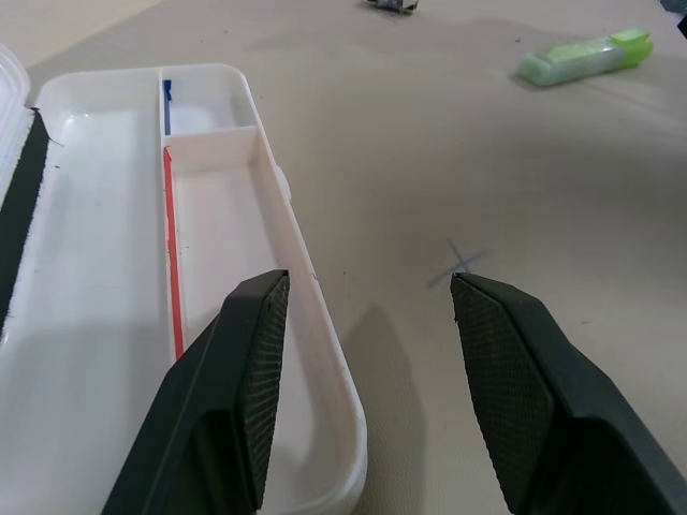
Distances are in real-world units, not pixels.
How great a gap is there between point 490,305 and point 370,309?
5.1 cm

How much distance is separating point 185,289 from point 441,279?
8.1 centimetres

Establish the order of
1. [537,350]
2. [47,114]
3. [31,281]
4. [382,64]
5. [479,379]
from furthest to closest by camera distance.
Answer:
[382,64], [47,114], [31,281], [479,379], [537,350]

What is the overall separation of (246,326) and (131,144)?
143 mm

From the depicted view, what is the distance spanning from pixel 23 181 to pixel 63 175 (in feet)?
0.070

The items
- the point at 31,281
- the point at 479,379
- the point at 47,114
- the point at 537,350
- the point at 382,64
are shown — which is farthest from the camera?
the point at 382,64

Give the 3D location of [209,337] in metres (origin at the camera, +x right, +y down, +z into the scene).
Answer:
(-0.022, 0.013, 0.070)

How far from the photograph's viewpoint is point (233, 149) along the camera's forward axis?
0.539ft

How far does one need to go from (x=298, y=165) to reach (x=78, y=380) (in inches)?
4.29

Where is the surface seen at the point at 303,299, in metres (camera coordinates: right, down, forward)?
(-0.012, 0.012, 0.125)

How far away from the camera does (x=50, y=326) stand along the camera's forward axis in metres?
0.122

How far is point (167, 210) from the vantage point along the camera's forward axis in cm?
14.5

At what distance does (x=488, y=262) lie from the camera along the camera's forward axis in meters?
0.141

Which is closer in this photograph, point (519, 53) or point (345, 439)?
point (345, 439)

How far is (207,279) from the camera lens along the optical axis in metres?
0.134

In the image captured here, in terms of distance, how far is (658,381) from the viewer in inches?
4.66

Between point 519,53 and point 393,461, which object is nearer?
point 393,461

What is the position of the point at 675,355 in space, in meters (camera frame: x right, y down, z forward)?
(0.100, 0.029, 0.125)

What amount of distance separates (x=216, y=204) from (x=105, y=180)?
47mm

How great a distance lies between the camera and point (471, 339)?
9.4cm

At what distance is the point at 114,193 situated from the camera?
0.521ft

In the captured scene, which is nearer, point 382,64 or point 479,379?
point 479,379

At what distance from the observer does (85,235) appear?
0.474 ft
